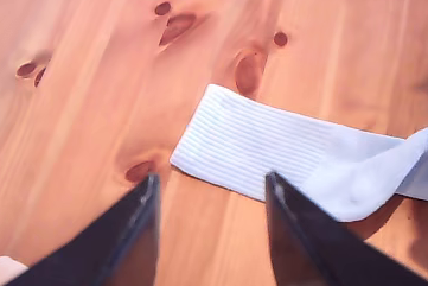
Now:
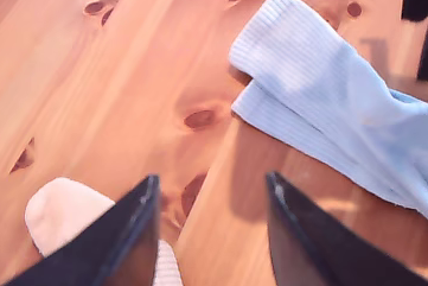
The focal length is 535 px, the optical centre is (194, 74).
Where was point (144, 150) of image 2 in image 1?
[87, 212]
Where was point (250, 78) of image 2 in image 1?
[187, 123]
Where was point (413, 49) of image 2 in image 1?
[340, 71]
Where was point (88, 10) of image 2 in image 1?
[20, 72]
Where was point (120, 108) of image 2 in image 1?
[60, 171]
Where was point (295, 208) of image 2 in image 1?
on the gripper
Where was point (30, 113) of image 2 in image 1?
out of view
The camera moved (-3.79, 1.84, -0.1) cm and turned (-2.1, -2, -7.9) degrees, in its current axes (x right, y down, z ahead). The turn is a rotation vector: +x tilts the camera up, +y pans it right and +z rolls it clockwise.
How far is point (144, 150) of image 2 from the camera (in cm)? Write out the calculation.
Same point in image 1: (87, 212)
Lens distortion: small
With the camera's turn undone = (87, 212) rotated by (2.1, 2, 7.9) degrees = (91, 176)
Disparity in x = 91 - 144 = -53 px
Pixels from centre = 91 - 194 = -103 px
Depth = (focal length * move right - pixels from centre * move ahead) / disparity = (535 * (-3.79) - (-103) * (-0.1)) / (-53) = (-2027.65 - 10.3) / (-53) = -2037.95 / (-53) = 38.5 cm
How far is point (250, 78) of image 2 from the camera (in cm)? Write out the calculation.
Same point in image 1: (187, 123)
Lens distortion: small
With the camera's turn undone = (187, 123) rotated by (2.1, 2, 7.9) degrees = (200, 103)
Disparity in x = 200 - 250 = -50 px
Pixels from centre = 200 - 194 = 6 px
Depth = (focal length * move right - pixels from centre * move ahead) / disparity = (535 * (-3.79) - 6 * (-0.1)) / (-50) = (-2027.65 - (-0.6)) / (-50) = -2027.05 / (-50) = 40.5 cm
